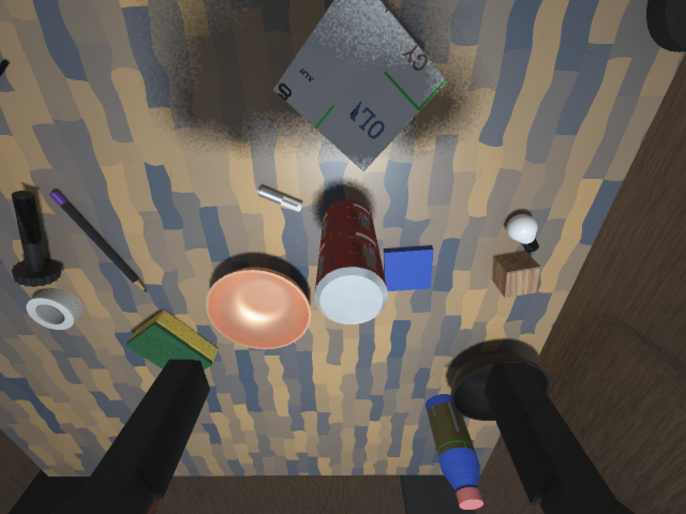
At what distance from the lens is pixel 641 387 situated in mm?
1220

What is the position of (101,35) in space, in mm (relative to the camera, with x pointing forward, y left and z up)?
(251, 194, 177)

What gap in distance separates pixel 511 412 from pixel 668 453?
5.391 ft

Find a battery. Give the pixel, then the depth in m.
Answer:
(280, 198), 0.313 m

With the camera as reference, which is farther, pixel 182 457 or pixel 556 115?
pixel 182 457

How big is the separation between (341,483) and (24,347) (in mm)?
2450

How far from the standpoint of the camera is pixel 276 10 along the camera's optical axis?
0.243 metres

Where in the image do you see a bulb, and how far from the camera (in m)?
(523, 231), 0.315 m

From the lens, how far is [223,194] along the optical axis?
1.052ft

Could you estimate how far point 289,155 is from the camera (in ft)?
0.987

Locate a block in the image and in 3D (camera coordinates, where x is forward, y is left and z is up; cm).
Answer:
[516, 274], at (33.3, -18.4, -1.9)

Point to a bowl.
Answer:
(258,308)

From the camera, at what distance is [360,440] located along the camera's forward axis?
56.5 centimetres

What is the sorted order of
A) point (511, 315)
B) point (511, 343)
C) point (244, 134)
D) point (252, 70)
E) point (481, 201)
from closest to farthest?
point (252, 70)
point (244, 134)
point (481, 201)
point (511, 315)
point (511, 343)

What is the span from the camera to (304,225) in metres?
0.340

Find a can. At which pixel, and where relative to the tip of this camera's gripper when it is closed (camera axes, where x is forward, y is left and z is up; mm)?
(349, 266), offset (95, -4, 39)

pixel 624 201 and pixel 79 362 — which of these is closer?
pixel 79 362

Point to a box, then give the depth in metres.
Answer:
(359,78), 0.195 metres

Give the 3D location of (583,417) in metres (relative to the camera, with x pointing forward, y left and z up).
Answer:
(1.511, -1.161, -0.773)

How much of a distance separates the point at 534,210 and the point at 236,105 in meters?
0.314

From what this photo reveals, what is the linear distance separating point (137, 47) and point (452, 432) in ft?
1.846

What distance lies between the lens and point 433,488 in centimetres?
182.3

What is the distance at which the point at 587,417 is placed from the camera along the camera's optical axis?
1.485m
